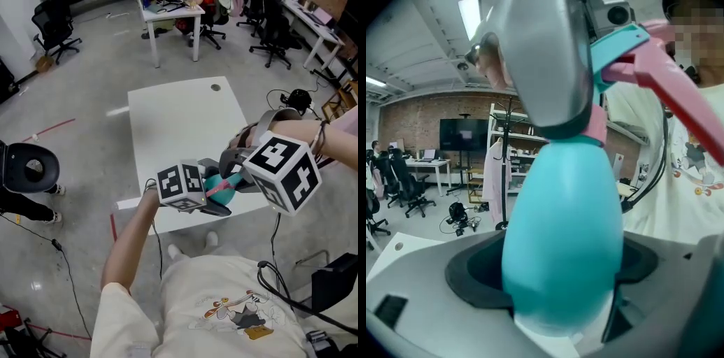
From the lens, the spray bottle at (x=563, y=238) is about 5 cm away.
Seen from the camera, the point at (x=519, y=212) lies at a depth of 7 cm.
The picture puts the point at (x=646, y=226) at a depth of 16 cm.
The depth of the point at (x=524, y=223) is 6 cm.
The point at (x=562, y=158) appears at a camera distance of 7 cm.
The estimated depth of the point at (x=625, y=147) from the camera is 371 cm.
The real-world distance between the spray bottle at (x=563, y=238) and the point at (x=519, y=212) is approximately 3 cm.
